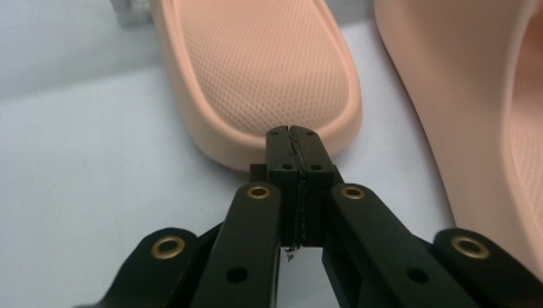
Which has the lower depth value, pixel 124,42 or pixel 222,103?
Pixel 222,103
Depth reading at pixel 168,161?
138 mm
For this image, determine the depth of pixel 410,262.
53 mm
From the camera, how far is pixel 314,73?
125 mm
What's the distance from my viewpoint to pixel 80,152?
138 mm
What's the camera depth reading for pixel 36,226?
120 mm
